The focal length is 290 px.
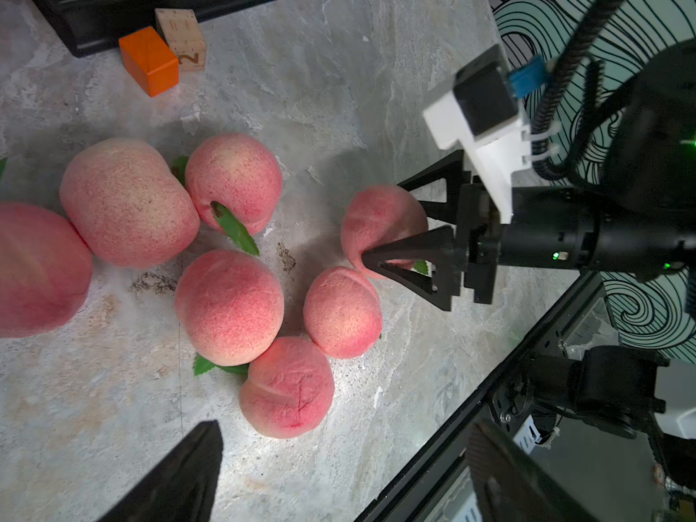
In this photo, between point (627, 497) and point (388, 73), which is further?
point (627, 497)

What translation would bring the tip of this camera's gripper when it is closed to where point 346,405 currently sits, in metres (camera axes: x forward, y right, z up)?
(0.210, 0.000, -0.090)

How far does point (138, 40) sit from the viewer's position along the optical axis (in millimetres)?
229

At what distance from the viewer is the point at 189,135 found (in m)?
0.268

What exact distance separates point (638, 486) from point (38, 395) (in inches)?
37.17

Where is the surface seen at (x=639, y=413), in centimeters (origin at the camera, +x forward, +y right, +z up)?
(31.4, 31.0, -15.3)

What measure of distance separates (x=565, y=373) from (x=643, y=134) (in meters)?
0.344

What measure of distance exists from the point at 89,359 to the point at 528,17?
0.777 meters

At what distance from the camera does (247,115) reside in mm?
295

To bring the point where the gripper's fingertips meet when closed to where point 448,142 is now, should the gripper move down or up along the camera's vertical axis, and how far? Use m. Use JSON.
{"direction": "up", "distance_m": 0.117}

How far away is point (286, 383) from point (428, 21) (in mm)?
504

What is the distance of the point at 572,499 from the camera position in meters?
0.063

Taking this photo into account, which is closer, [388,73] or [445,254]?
[445,254]

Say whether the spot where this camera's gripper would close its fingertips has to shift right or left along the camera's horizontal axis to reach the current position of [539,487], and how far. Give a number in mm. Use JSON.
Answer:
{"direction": "right", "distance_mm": 44}

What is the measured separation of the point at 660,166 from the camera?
0.158m

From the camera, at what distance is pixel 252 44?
1.001 feet

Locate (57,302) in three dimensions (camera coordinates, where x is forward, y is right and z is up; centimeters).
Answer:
(16.8, -17.2, -2.3)

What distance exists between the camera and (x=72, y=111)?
0.758 feet

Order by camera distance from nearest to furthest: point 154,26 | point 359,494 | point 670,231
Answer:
point 670,231 → point 154,26 → point 359,494

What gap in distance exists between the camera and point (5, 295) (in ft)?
0.493

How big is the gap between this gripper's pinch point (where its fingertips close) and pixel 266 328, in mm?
128

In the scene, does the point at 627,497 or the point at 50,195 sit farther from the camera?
the point at 627,497

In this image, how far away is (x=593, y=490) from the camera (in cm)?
50.6

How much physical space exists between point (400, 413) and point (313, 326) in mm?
167

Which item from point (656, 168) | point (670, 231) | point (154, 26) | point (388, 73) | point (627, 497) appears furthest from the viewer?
point (627, 497)

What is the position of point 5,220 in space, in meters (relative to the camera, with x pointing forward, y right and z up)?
(0.156, -0.188, 0.021)

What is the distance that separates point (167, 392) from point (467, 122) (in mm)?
284
